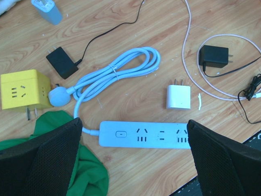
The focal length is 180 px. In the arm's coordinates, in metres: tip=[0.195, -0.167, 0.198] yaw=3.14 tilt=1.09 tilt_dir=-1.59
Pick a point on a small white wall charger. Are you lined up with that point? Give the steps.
Small white wall charger: pixel (179, 96)
Spot straight below the gripper: (132, 130)
Error right in the image ≈ 0.084 m
Error up in the image ≈ 0.061 m
Image right, in the arm's axes = (cos(yaw), sin(yaw)) = (cos(3.14), sin(3.14)) = (-1.000, 0.002)
Image up, in the arm's axes = (-sin(yaw), cos(yaw)) = (-0.002, -1.000)
Move = error right × image right + error up × image up = 0.084 × (-1.000, 0.002) + 0.061 × (-0.002, -1.000) = (-0.084, -0.061) m
New position = tip + move = (0.195, -0.167) + (-0.084, -0.061) = (0.111, -0.228) m
Length of the move = √((-0.084)² + (-0.061)²) = 0.104 m
Lined up (within 0.02 m)? 0.104 ≥ 0.02, so no
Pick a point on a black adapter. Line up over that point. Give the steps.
Black adapter: pixel (62, 62)
Spot straight below the gripper: (132, 130)
Error right in the image ≈ -0.132 m
Error up in the image ≈ 0.121 m
Image right, in the arm's axes = (cos(yaw), sin(yaw)) = (cos(3.14), sin(3.14)) = (-1.000, 0.002)
Image up, in the arm's axes = (-sin(yaw), cos(yaw)) = (-0.002, -1.000)
Move = error right × image right + error up × image up = -0.132 × (-1.000, 0.002) + 0.121 × (-0.002, -1.000) = (0.132, -0.121) m
New position = tip + move = (0.195, -0.167) + (0.132, -0.121) = (0.327, -0.288) m
Length of the move = √(0.132² + (-0.121)²) = 0.179 m
Lined up to begin with (within 0.02 m)? 0.179 ≥ 0.02, so no
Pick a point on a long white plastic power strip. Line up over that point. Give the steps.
Long white plastic power strip: pixel (149, 135)
Spot straight below the gripper: (132, 130)
Error right in the image ≈ 0.030 m
Error up in the image ≈ -0.008 m
Image right, in the arm's axes = (cos(yaw), sin(yaw)) = (cos(3.14), sin(3.14)) = (-1.000, 0.002)
Image up, in the arm's axes = (-sin(yaw), cos(yaw)) = (-0.002, -1.000)
Move = error right × image right + error up × image up = 0.030 × (-1.000, 0.002) + (-0.008) × (-0.002, -1.000) = (-0.030, 0.008) m
New position = tip + move = (0.195, -0.167) + (-0.030, 0.008) = (0.165, -0.159) m
Length of the move = √((-0.030)² + 0.008²) = 0.031 m
Lined up to begin with (within 0.02 m)? 0.031 ≥ 0.02, so no
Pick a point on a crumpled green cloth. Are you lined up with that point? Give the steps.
Crumpled green cloth: pixel (80, 175)
Spot straight below the gripper: (132, 130)
Error right in the image ≈ -0.082 m
Error up in the image ≈ -0.074 m
Image right, in the arm's axes = (cos(yaw), sin(yaw)) = (cos(3.14), sin(3.14)) = (-1.000, 0.002)
Image up, in the arm's axes = (-sin(yaw), cos(yaw)) = (-0.002, -1.000)
Move = error right × image right + error up × image up = -0.082 × (-1.000, 0.002) + (-0.074) × (-0.002, -1.000) = (0.082, 0.074) m
New position = tip + move = (0.195, -0.167) + (0.082, 0.074) = (0.277, -0.093) m
Length of the move = √(0.082² + 0.074²) = 0.110 m
Lined up (within 0.02 m)? 0.110 ≥ 0.02, so no
